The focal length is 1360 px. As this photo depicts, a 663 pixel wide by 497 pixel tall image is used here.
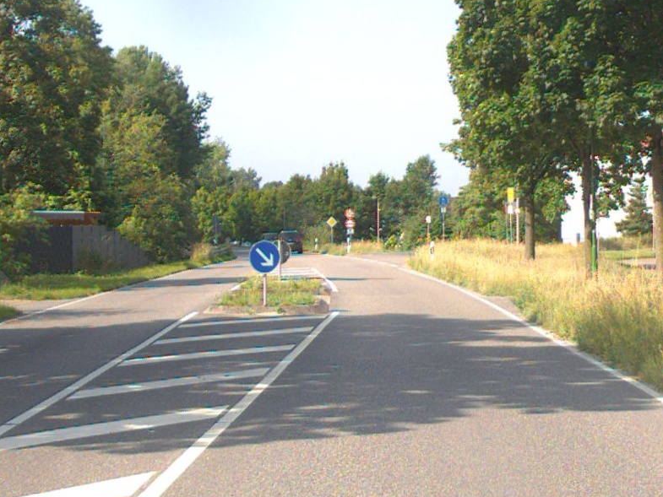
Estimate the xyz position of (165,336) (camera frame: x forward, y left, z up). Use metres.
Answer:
(21.22, 2.54, -1.29)

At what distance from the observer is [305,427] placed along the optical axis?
11130mm

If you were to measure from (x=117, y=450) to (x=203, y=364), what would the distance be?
21.7 ft

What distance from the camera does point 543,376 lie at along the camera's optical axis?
602 inches

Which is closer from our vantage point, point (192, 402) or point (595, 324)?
point (192, 402)

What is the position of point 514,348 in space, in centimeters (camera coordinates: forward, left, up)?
(1896, -256, -135)

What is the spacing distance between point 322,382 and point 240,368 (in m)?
1.78

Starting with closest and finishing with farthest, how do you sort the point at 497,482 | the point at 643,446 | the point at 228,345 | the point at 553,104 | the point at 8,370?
1. the point at 497,482
2. the point at 643,446
3. the point at 8,370
4. the point at 228,345
5. the point at 553,104

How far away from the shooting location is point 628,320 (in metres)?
17.1

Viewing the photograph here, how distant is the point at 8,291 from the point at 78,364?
731 inches

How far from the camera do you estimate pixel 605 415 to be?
39.1 ft

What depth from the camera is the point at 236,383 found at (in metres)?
14.6

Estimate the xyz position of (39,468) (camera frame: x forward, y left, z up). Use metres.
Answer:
(9.42, 1.96, -1.42)

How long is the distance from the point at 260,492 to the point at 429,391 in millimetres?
5498

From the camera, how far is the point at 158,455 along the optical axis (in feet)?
32.4

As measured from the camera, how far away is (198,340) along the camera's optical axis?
20083 mm

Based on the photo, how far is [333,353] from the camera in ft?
59.5

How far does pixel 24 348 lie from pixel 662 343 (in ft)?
30.8

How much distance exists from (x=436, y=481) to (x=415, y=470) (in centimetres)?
46

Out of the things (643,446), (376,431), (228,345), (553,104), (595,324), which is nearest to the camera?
(643,446)

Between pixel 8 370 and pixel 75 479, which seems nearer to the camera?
pixel 75 479

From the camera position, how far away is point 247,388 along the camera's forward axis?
553 inches
